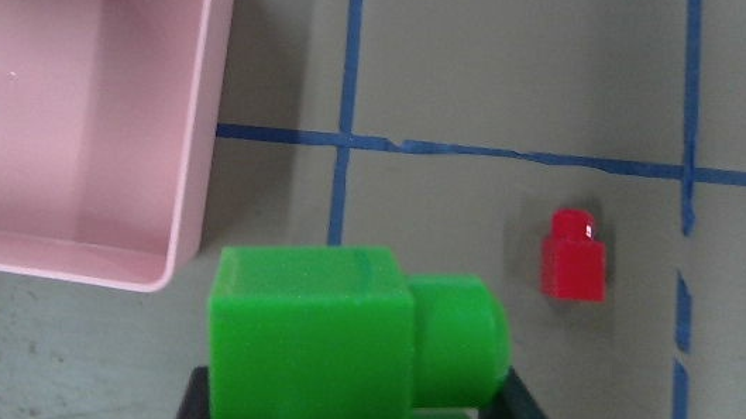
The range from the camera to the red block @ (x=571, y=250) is 41.6 centimetres.
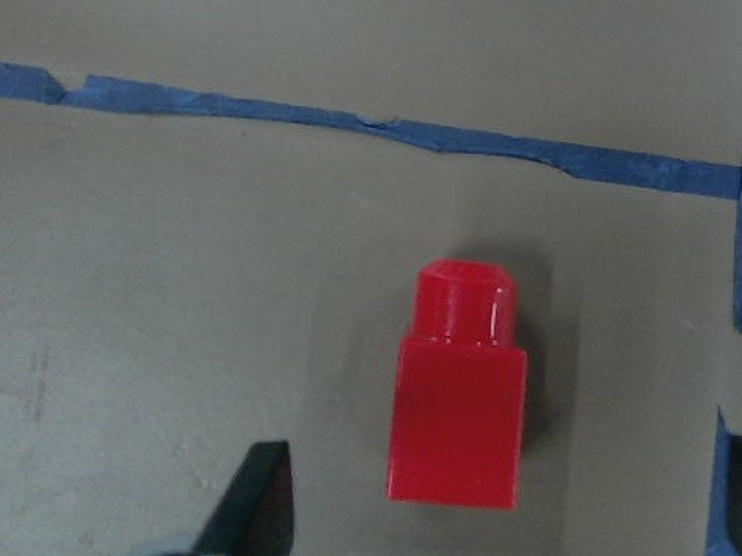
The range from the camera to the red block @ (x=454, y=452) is 16.9 centimetres.
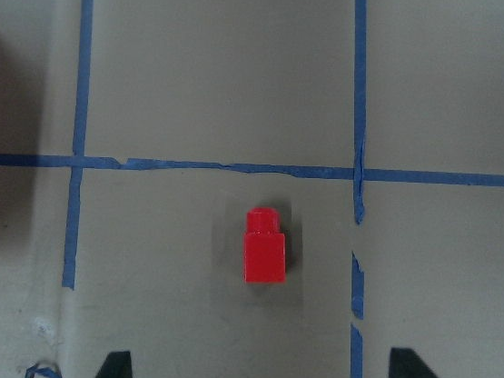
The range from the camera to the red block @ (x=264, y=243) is 31.8 centimetres.
